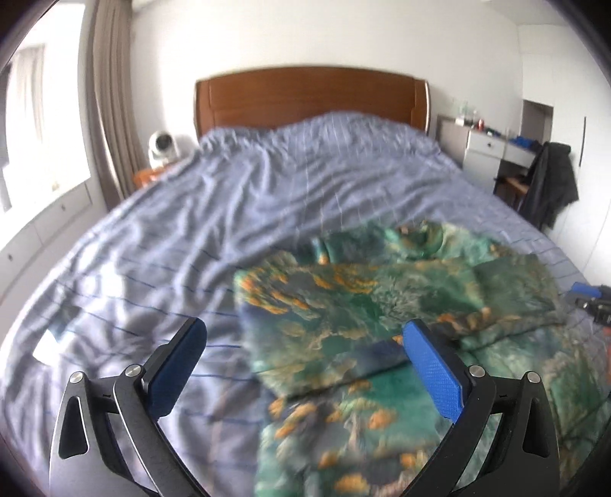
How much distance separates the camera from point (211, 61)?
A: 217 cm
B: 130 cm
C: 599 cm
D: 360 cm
B
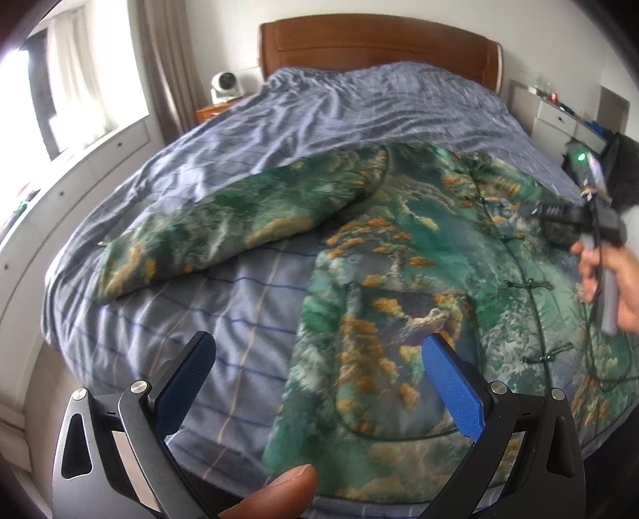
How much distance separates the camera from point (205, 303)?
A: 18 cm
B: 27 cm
B
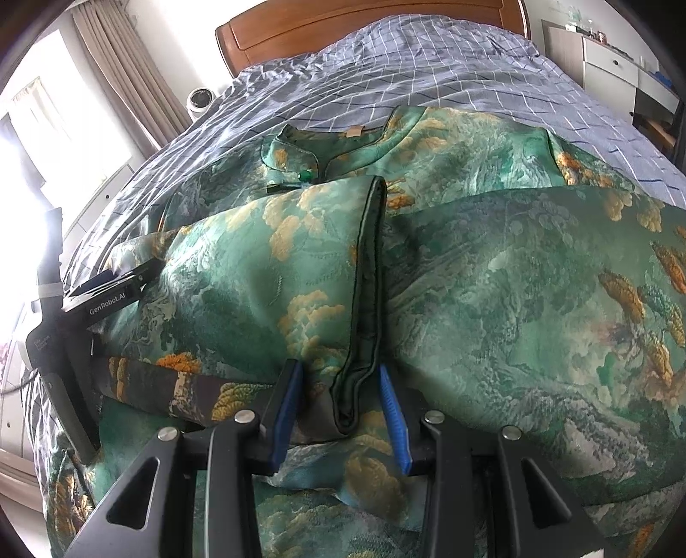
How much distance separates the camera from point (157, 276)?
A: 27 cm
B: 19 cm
B
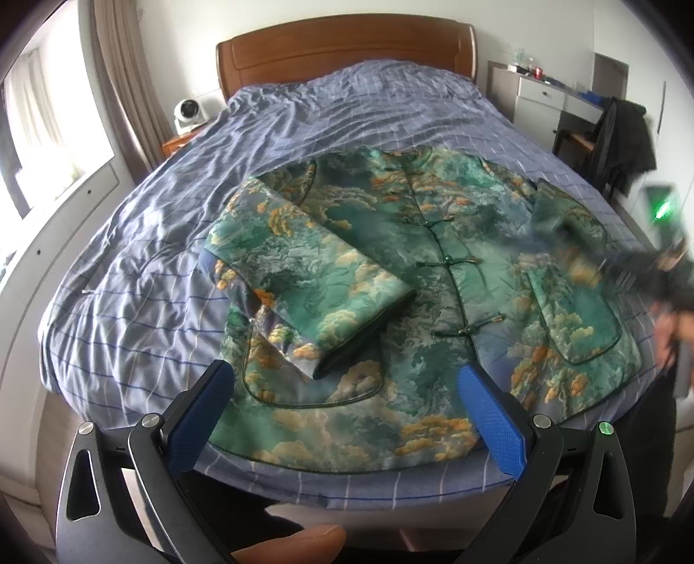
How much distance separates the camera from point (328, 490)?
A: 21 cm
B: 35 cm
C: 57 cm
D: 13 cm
A
